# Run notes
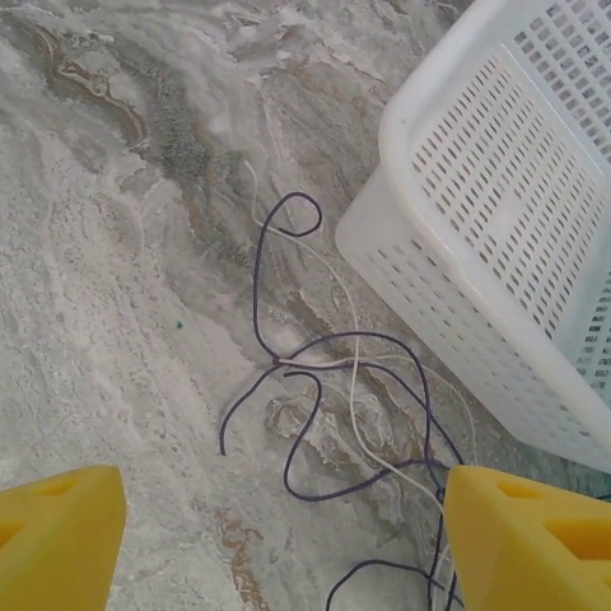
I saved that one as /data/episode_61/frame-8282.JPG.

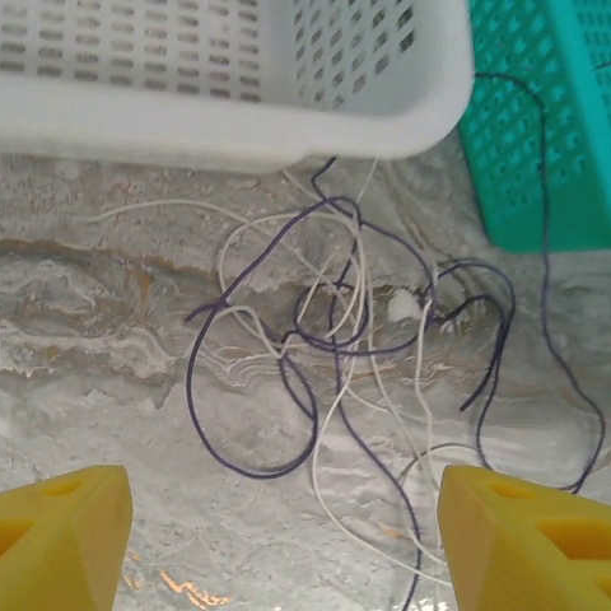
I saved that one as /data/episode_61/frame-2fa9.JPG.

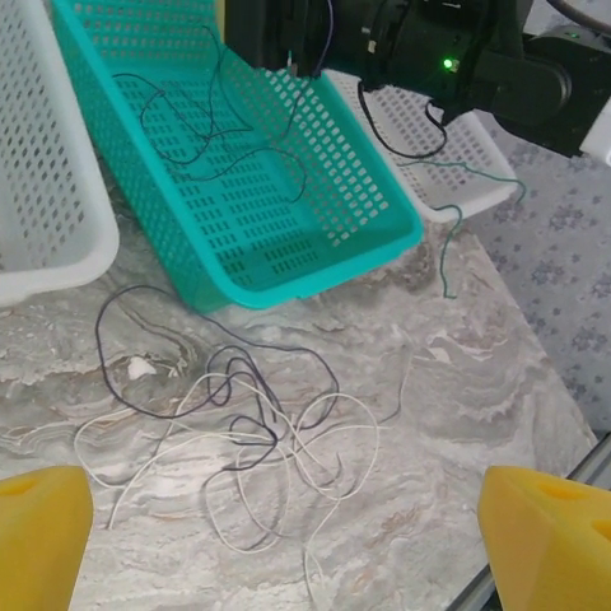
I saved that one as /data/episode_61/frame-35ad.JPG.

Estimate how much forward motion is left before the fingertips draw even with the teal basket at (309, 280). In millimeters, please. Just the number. 281
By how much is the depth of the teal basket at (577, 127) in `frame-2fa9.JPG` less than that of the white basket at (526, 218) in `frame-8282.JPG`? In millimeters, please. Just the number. 201
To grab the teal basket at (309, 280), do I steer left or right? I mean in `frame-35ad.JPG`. right
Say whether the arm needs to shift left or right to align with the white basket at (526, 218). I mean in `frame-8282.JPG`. right
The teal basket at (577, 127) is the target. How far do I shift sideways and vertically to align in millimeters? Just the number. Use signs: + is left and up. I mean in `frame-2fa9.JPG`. -107, +53
